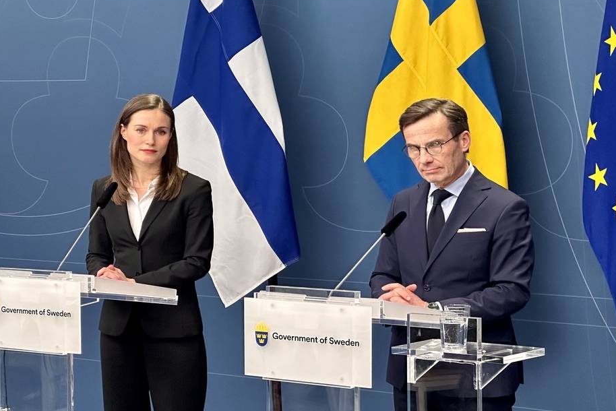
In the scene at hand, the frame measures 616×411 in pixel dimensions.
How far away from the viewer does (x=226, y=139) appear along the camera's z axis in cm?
785

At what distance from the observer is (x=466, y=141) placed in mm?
5414

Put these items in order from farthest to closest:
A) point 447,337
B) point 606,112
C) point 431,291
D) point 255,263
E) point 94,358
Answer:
point 94,358 > point 255,263 > point 606,112 > point 431,291 > point 447,337

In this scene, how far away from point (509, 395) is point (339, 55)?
139 inches

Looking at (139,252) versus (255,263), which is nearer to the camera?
(139,252)

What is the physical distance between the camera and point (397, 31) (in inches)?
289

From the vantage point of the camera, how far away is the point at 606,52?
6.47 metres

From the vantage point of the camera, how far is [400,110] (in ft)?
24.2

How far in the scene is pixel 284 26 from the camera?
27.4 ft

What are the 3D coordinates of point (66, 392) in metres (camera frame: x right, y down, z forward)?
(-0.72, 0.56, 5.43)

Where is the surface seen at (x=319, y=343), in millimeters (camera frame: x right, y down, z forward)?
(29, 338, 4428)

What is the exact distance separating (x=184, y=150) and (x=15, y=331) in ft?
8.71

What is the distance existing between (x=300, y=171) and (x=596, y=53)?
177 cm

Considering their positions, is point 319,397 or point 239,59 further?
point 239,59

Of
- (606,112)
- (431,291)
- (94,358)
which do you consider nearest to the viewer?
(431,291)

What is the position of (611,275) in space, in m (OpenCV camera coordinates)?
(1.07, 0.25, 6.40)

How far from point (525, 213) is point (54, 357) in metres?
1.47

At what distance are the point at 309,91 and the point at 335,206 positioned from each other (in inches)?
21.4

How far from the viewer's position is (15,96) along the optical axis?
9.70 meters

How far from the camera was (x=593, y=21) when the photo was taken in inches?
278

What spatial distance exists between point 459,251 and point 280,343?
92 centimetres

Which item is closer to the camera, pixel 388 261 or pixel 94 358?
pixel 388 261

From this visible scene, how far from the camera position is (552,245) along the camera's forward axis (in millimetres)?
7276
